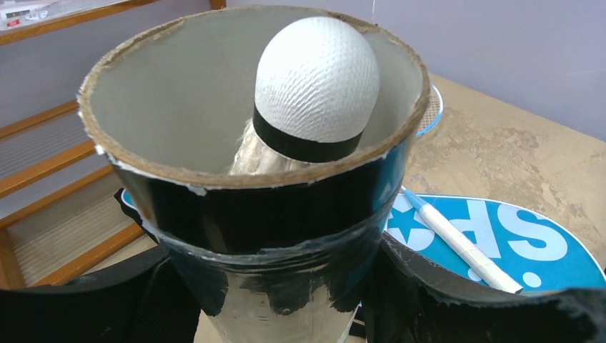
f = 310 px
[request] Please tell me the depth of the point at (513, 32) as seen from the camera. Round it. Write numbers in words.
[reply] sixty-five centimetres
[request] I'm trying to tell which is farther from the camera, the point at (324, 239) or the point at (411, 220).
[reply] the point at (411, 220)
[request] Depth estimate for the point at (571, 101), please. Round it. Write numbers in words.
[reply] sixty-three centimetres
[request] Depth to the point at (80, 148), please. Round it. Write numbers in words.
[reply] forty centimetres
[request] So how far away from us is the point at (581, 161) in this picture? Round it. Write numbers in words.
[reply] fifty-seven centimetres
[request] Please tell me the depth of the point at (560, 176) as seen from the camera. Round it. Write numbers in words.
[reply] fifty-four centimetres
